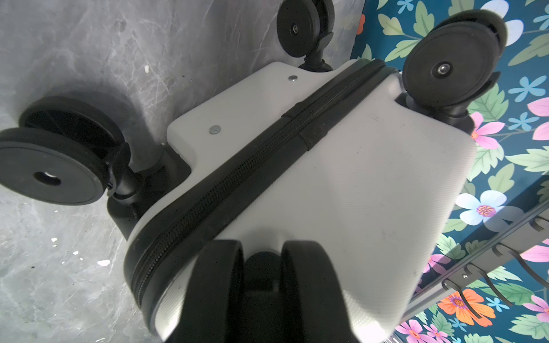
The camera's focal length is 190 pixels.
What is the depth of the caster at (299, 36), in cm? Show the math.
Physical span ≈ 6.6 cm
Edges: (278, 36), (332, 36)
Span in the image = 332 - 278 = 54 px
Depth = focal length · physical span / span in the image = 190 · 6.6 / 54 = 23.2 cm
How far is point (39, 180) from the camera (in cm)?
12.3
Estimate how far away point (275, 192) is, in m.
0.127
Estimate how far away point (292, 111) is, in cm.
16.7
